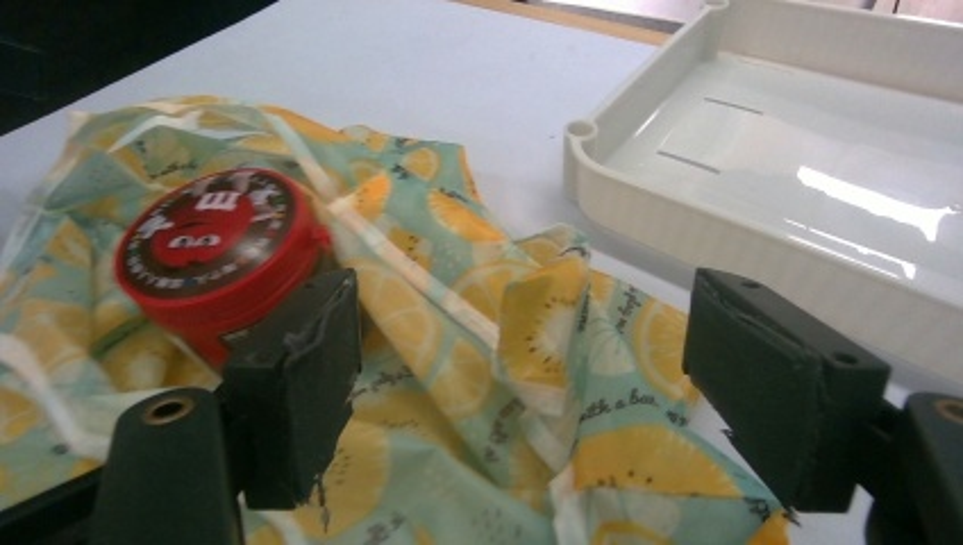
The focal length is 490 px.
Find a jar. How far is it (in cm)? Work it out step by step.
Position in the image: (223, 255)
Edges: (154, 318), (288, 180)
Size in the image = √((288 - 154)² + (318 - 180)²) = 192 px
True size ≈ 6.3 cm
Distance from the camera = focal length · true size / size in the image = 490 · 6.3 / 192 = 16.1 cm
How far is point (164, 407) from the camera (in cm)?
6.5
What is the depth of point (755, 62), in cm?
32.4
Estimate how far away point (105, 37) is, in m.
0.995
